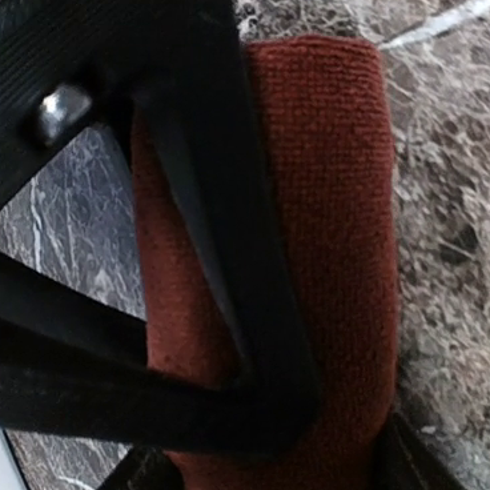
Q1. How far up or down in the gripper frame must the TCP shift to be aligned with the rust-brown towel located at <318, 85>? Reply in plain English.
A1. About 2.9 inches up.

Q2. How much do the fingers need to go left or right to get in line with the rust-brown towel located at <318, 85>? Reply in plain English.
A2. About 0.2 inches right.

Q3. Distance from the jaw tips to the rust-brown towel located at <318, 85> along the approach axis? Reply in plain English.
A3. Something like 0.4 inches.

